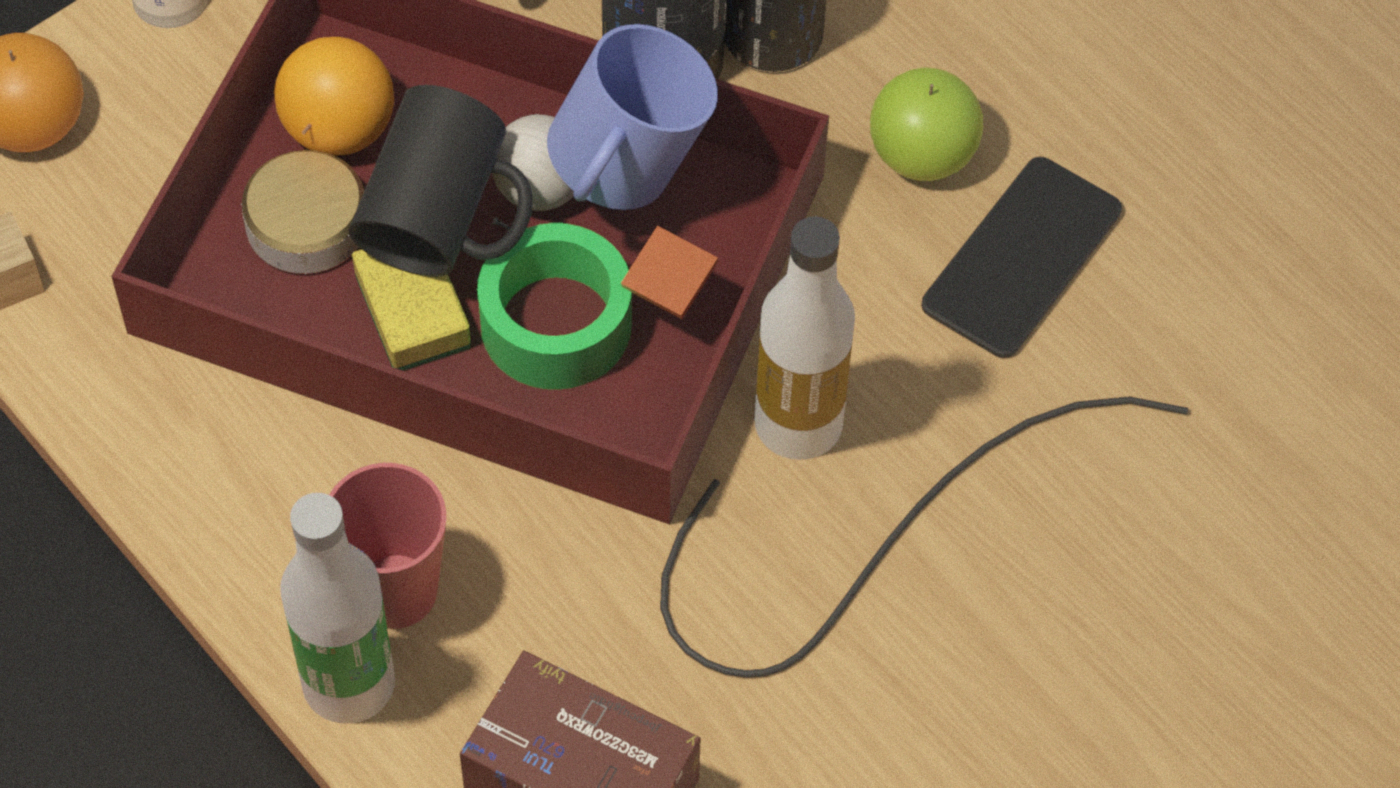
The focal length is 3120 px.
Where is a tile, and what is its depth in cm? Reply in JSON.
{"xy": [669, 272], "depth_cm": 210.0}
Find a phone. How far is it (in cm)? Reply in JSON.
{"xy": [1021, 257], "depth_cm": 217.4}
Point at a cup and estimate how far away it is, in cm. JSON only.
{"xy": [396, 534], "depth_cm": 203.6}
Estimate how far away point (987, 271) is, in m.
2.168
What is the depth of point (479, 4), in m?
2.192
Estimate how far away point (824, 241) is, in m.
1.914
